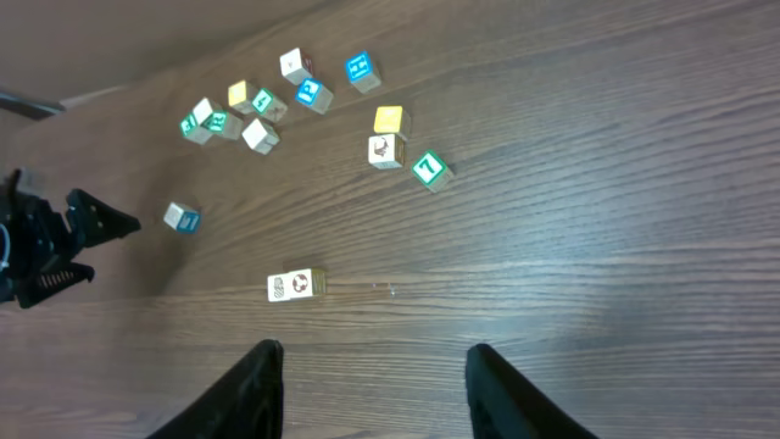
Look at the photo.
Question: The spot occupied by the green-and-white cube at x=269, y=105 is where the pale wooden cube at x=296, y=62 needs to end up; what move in the camera's left/right, up/down and forward/back directions gets it there?
Answer: Left 3.7 centimeters; down 5.2 centimeters; forward 0.9 centimeters.

Question: Is the gripper opening of 6 centimeters too narrow to fit around the pale wooden cube at x=296, y=62? Return a boolean.
Answer: False

